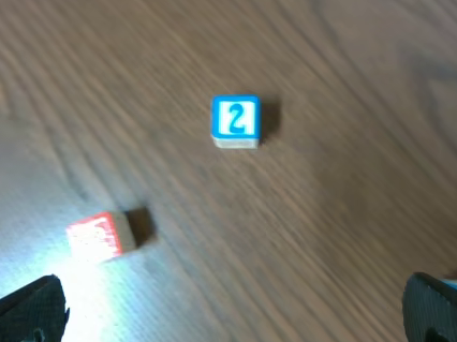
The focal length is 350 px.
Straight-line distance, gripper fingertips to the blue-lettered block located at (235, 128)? Roughly 5.9 inches.
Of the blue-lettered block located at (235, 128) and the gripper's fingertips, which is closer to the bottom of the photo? The gripper's fingertips.
